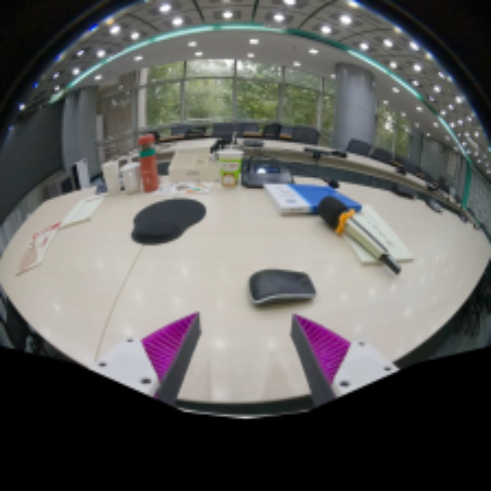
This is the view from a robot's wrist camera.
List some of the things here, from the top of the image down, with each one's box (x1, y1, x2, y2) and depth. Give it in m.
- black chair: [263, 123, 283, 140], 2.588 m
- black chair: [239, 123, 259, 136], 4.159 m
- black chair: [292, 125, 320, 145], 2.763 m
- black chair: [171, 125, 191, 138], 3.707 m
- black chair: [184, 127, 206, 140], 2.496 m
- red bottle: [138, 134, 160, 193], 0.547 m
- black chair: [346, 138, 370, 156], 2.836 m
- black chair: [370, 147, 392, 164], 2.940 m
- black electronic device: [241, 160, 294, 189], 0.700 m
- blue book: [263, 184, 362, 215], 0.554 m
- black microphone: [318, 197, 401, 274], 0.417 m
- black mouse pad: [132, 199, 206, 246], 0.449 m
- white paper notepad: [344, 204, 414, 263], 0.518 m
- black electronic device: [250, 270, 316, 305], 0.276 m

